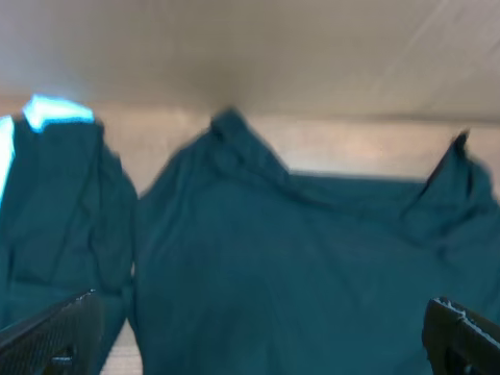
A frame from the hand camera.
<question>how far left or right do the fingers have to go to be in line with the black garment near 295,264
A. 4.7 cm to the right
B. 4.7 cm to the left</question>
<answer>A</answer>
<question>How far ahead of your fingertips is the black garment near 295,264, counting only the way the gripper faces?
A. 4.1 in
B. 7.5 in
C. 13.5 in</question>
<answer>C</answer>
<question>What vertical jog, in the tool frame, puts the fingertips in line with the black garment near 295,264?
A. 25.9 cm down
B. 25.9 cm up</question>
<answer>A</answer>
